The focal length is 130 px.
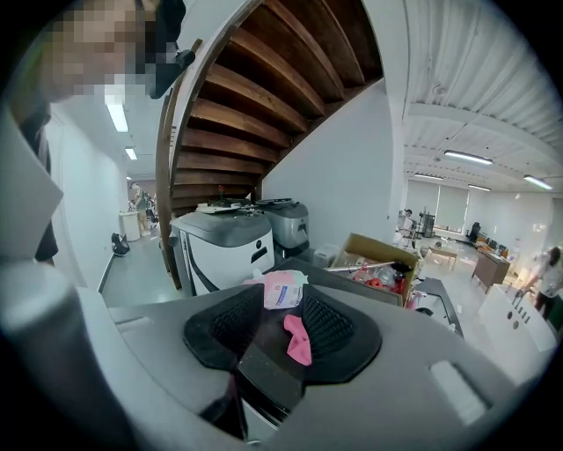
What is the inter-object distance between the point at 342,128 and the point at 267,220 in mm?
1253

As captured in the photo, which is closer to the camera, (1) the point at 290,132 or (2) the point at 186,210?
(1) the point at 290,132

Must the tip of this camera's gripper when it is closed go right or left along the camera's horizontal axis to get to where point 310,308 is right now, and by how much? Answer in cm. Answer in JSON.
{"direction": "right", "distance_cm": 3.0}

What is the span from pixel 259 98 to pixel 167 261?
192.0 centimetres

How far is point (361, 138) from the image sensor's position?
108.9cm

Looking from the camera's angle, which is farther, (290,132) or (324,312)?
(290,132)

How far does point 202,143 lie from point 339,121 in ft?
4.498

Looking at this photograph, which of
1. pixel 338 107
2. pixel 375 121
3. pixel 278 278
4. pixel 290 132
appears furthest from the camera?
pixel 290 132

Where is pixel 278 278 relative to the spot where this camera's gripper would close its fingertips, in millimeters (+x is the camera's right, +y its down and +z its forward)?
(-4, 123, 272)

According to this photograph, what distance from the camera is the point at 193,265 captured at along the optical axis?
25.76 inches

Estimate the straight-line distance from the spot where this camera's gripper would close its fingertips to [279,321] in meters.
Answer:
0.360

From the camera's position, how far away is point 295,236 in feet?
4.195

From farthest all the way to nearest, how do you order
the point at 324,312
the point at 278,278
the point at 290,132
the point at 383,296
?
the point at 290,132
the point at 383,296
the point at 278,278
the point at 324,312

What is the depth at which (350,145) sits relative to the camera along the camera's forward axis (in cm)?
117.1

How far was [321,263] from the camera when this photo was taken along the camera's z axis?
3.725 feet

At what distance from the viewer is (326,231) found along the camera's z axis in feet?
5.008

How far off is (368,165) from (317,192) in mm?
624

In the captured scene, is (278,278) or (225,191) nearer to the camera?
(278,278)

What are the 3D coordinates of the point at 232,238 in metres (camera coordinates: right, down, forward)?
(-0.240, 0.087, 0.618)

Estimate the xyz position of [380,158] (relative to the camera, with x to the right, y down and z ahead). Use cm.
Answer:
(95.8, -60.6, 104.5)

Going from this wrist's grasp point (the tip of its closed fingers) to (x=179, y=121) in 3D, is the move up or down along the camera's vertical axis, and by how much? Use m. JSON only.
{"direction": "up", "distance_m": 0.802}

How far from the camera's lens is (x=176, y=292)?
4.149ft

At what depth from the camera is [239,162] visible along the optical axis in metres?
1.516

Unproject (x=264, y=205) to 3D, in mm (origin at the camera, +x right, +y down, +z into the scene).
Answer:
(-168, -139, 1241)

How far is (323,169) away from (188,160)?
4.650 feet

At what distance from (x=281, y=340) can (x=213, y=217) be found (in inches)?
26.52

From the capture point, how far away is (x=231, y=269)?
62.5cm
